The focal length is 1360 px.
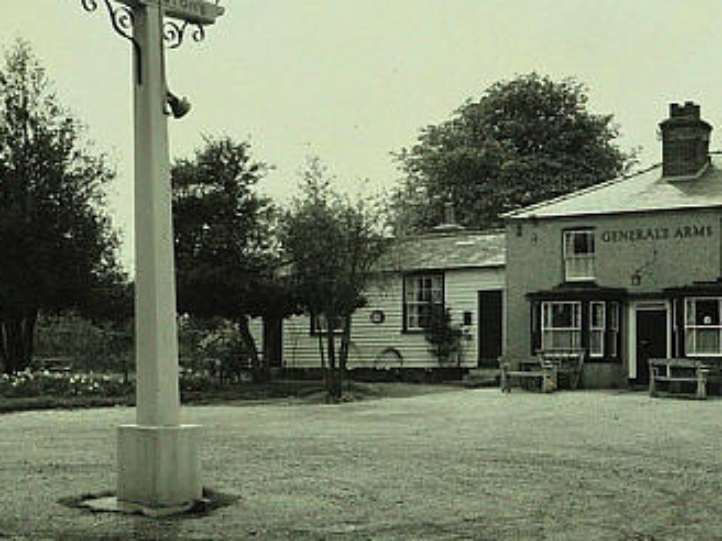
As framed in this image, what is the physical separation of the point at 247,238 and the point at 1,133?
764cm

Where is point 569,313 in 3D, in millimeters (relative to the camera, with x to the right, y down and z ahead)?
(5716, 1187, 37175)

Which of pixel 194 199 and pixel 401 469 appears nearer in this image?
pixel 401 469

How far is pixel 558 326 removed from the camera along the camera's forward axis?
122ft

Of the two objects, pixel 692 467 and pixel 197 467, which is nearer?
pixel 197 467

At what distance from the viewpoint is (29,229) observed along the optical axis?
3740cm

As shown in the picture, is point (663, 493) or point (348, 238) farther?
point (348, 238)

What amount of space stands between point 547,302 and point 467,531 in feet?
88.1

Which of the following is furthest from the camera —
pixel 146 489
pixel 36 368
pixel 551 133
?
pixel 551 133

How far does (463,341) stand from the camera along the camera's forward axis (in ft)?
135

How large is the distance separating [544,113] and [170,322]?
177ft

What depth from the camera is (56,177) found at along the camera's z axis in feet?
127

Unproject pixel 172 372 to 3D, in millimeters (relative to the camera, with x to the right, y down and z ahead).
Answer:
(-1701, 924, 12625)

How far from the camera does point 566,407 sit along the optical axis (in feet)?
86.3

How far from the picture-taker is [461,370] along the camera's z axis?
134ft

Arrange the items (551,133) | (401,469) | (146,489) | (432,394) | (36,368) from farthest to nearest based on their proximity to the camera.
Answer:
(551,133)
(36,368)
(432,394)
(401,469)
(146,489)

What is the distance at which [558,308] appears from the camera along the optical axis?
37.3 metres

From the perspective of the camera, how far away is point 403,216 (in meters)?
63.6

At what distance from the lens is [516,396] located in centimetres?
3111

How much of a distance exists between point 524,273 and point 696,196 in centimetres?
545

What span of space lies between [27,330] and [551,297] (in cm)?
1500

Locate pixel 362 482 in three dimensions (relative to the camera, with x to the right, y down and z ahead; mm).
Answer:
(20, 2134, 13886)

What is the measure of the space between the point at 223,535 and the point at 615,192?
1142 inches
